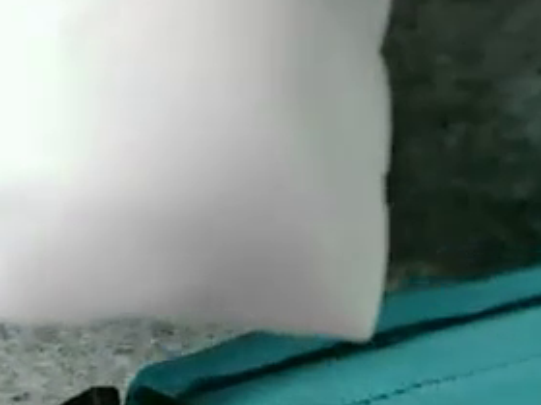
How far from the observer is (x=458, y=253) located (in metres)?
0.15

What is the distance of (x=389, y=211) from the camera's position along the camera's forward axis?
0.450 ft

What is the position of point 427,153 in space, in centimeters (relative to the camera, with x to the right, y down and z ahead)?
(2.2, -0.7, 12.6)

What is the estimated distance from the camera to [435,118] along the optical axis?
12.1 centimetres

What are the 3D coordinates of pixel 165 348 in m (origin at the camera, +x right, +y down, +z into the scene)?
(-0.020, 0.028, 0.165)

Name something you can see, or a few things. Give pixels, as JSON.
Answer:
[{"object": "teal hem", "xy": [491, 378]}]

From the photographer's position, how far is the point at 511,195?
137mm

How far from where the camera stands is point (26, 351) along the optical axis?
0.526 feet

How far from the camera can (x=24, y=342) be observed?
156 mm

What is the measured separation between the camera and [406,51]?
110mm

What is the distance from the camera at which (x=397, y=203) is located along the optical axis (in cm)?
13.5
